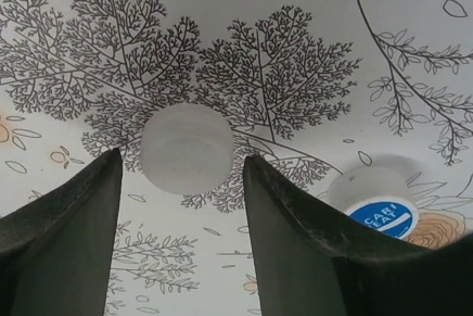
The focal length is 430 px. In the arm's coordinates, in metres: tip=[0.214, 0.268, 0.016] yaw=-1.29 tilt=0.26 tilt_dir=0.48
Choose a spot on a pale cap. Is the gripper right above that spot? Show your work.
Pale cap: at (186, 147)
Going straight down, the gripper lands at: (181, 160)
Error right in the image ~ 0.001 m
Error up in the image ~ 0.012 m
Image right, in the arm's axes = (cos(yaw), sin(yaw)) = (cos(-1.29), sin(-1.29)) = (0.277, -0.961)
Image up, in the arm's axes = (-sin(yaw), cos(yaw)) = (0.961, 0.277)
Move = error right * image right + error up * image up = 0.001 * (0.277, -0.961) + 0.012 * (0.961, 0.277) = (0.012, 0.002) m
New position = tip + move = (0.214, 0.268) + (0.012, 0.002) = (0.226, 0.270) m
Length of the move = sqrt(0.012**2 + 0.002**2) = 0.012 m
Lined up (within 0.02 m)? 0.012 < 0.02, so yes
